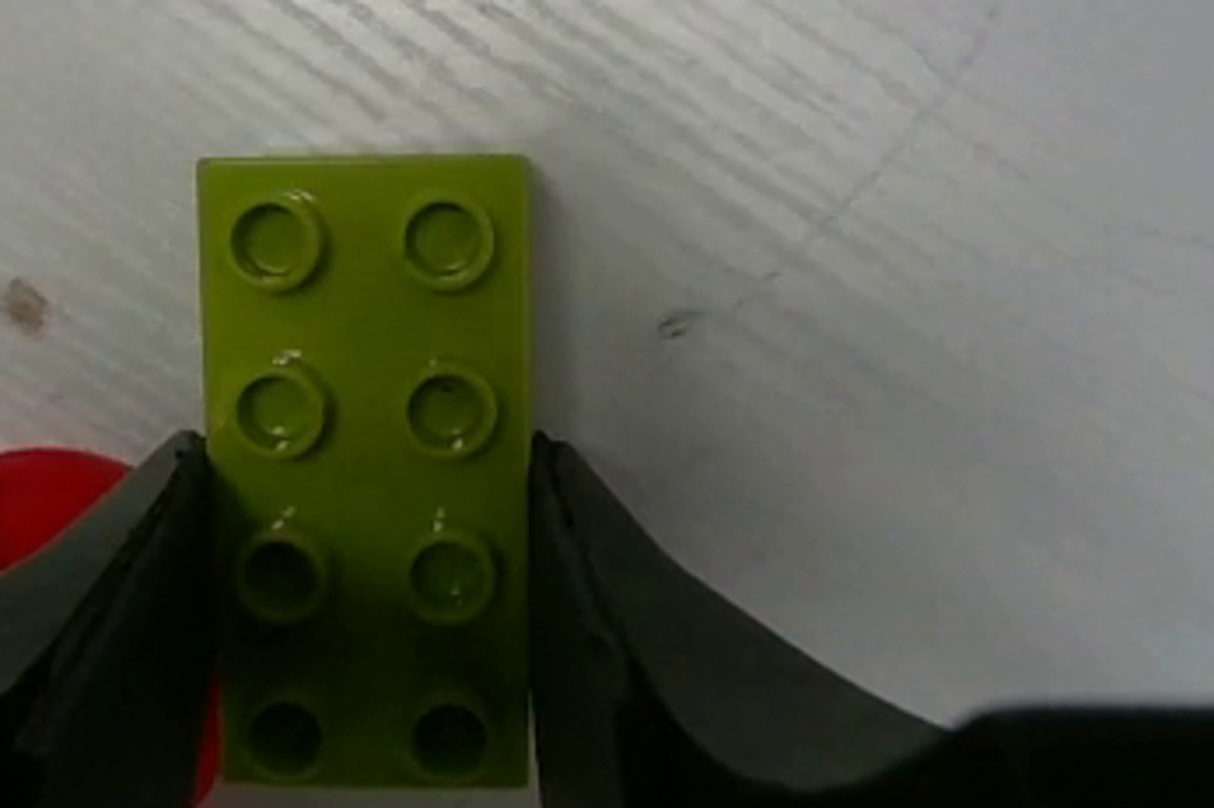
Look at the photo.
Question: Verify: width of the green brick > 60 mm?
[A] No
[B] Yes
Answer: [A]

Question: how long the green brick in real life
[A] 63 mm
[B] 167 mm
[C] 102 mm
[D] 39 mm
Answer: [A]

